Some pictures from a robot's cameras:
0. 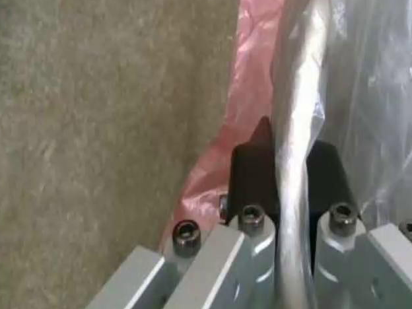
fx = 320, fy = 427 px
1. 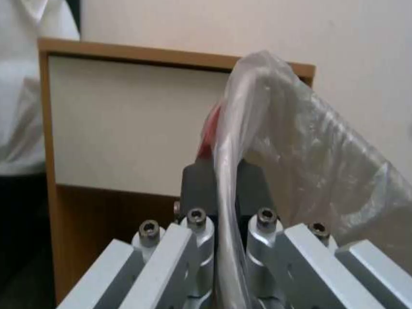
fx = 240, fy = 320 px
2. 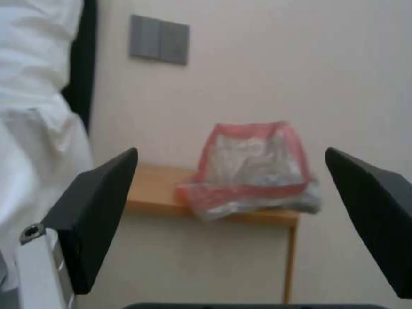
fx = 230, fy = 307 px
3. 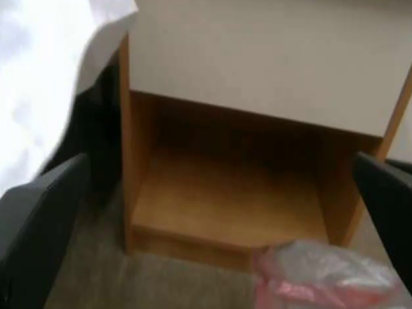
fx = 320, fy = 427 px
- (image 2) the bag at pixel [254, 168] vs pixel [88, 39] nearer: The bag at pixel [254, 168].
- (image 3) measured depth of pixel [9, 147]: 116 millimetres.
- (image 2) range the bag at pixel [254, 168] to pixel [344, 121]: 537 millimetres.
